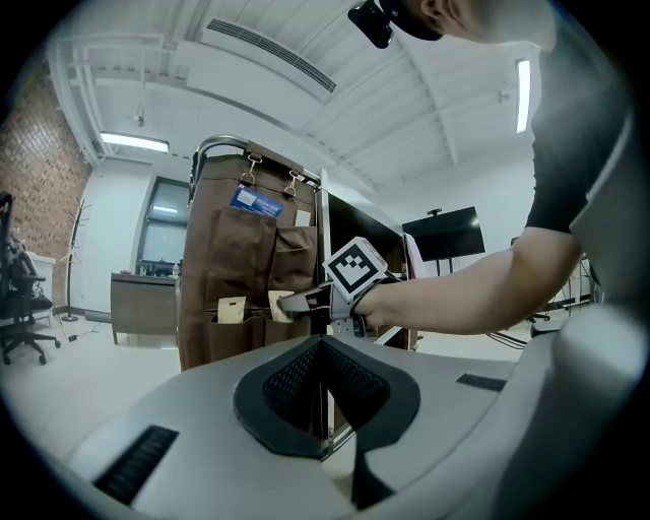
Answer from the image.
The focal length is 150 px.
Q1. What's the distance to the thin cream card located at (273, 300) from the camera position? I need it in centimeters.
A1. ~28.3 cm

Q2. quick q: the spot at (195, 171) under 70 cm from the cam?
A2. yes

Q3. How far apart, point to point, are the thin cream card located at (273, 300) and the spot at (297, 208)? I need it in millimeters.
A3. ~226 mm

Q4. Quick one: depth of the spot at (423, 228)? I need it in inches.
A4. ~91.8 in

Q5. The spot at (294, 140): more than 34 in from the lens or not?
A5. yes

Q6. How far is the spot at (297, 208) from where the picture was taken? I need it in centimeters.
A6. ~37.0 cm

